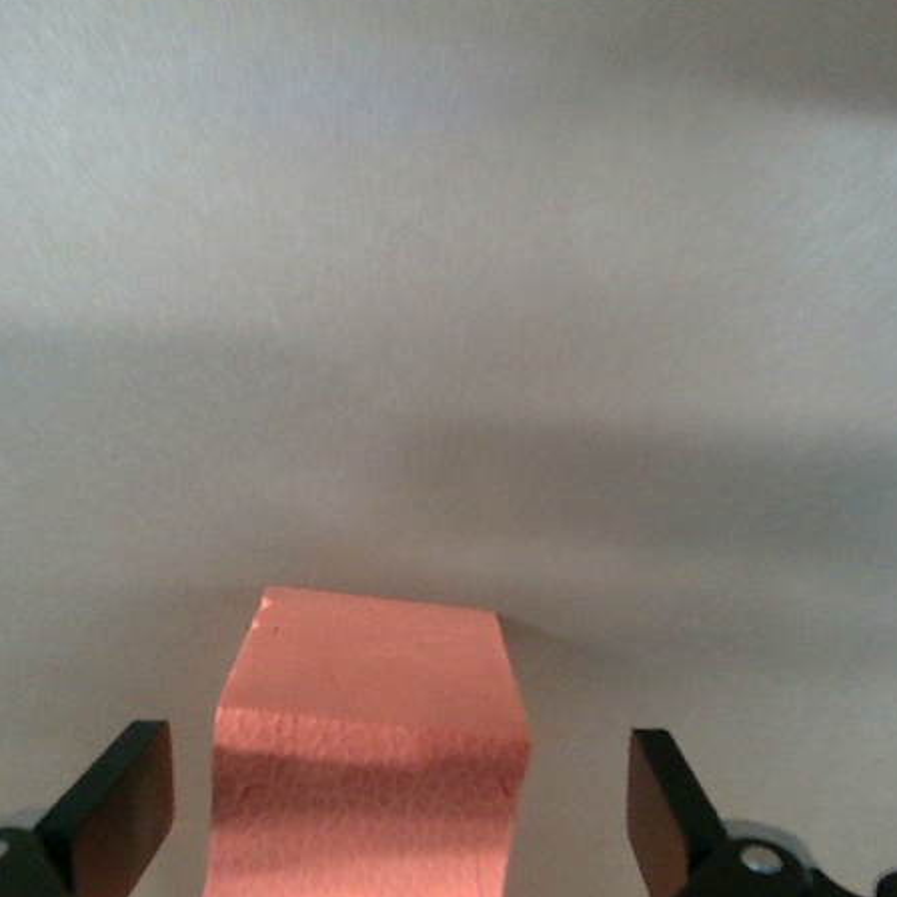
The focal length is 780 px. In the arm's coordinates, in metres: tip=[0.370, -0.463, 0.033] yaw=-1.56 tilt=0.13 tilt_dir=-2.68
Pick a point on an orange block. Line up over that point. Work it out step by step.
Orange block: pixel (371, 775)
Spot straight below the gripper: (402, 768)
Error right in the image ~ -0.005 m
Error up in the image ~ 0.011 m
Image right, in the arm's axes = (cos(yaw), sin(yaw)) = (cos(-1.56), sin(-1.56)) = (0.011, -1.000)
Image up, in the arm's axes = (-sin(yaw), cos(yaw)) = (1.000, 0.011)
Move = error right * image right + error up * image up = -0.005 * (0.011, -1.000) + 0.011 * (1.000, 0.011) = (0.011, 0.005) m
Goal = tip + move = (0.370, -0.463) + (0.011, 0.005) = (0.381, -0.458) m
Length of the move = sqrt(0.011**2 + 0.005**2) = 0.012 m
Lined up before the move (within 0.02 m)? 0.012 < 0.02, so yes
